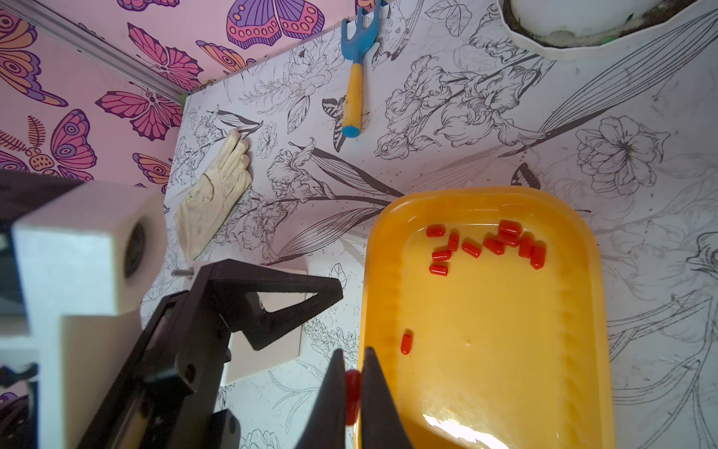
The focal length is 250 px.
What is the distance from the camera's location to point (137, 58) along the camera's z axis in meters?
0.61

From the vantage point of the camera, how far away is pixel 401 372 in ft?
0.87

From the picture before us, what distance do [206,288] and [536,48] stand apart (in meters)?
0.34

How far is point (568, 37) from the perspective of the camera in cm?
23.7

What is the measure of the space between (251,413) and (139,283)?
379mm

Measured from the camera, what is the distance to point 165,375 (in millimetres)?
109

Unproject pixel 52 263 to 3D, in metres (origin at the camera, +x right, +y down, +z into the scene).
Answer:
(-0.076, 0.010, 0.064)

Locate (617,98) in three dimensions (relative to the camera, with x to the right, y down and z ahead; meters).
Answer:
(0.229, -0.098, 0.218)

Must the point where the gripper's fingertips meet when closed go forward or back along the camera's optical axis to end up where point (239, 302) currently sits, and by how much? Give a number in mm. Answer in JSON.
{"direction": "forward", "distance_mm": 65}

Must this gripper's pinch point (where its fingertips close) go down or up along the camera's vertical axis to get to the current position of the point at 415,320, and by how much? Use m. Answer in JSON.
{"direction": "down", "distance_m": 0.048}

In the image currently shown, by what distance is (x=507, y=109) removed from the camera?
0.26 m

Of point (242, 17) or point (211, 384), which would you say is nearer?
point (211, 384)

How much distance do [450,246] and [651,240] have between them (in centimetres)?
14.4

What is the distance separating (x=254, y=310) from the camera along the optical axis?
16.8cm

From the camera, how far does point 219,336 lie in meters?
0.16

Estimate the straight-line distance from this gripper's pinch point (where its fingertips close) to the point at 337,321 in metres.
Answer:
0.23

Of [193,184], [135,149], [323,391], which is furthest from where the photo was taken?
[135,149]

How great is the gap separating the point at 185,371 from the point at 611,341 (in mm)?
288

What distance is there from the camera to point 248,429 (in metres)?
0.36

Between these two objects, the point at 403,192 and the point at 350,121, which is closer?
the point at 403,192

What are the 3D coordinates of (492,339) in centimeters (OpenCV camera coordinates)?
(12.9, 10.2, 23.1)

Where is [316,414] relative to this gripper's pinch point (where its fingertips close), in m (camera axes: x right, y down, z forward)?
(-0.010, -0.004, -0.030)

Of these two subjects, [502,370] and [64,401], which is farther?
[502,370]

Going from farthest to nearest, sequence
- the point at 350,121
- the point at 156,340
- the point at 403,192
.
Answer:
the point at 350,121, the point at 403,192, the point at 156,340

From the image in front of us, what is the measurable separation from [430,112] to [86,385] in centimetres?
33.6

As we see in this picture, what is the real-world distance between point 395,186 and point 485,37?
0.609 feet

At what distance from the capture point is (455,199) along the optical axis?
22.0 cm
